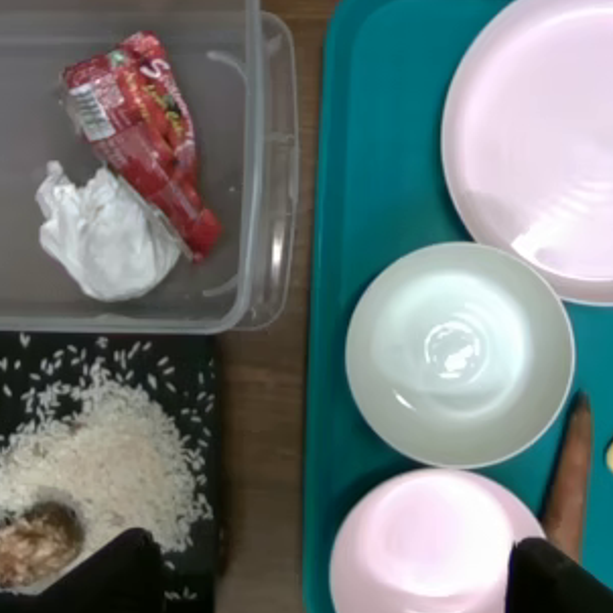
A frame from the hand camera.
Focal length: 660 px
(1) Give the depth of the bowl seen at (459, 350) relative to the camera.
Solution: 38.3 centimetres
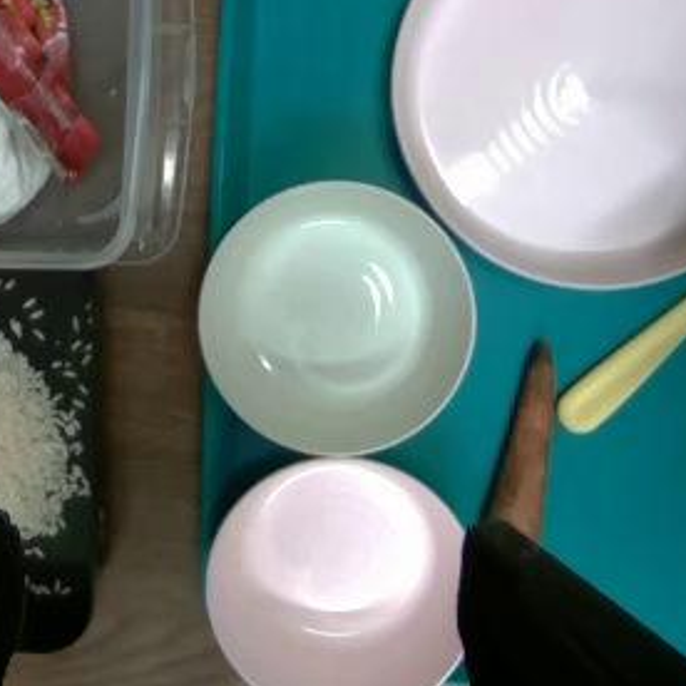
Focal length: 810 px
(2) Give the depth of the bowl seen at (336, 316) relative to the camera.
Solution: 38.6 centimetres
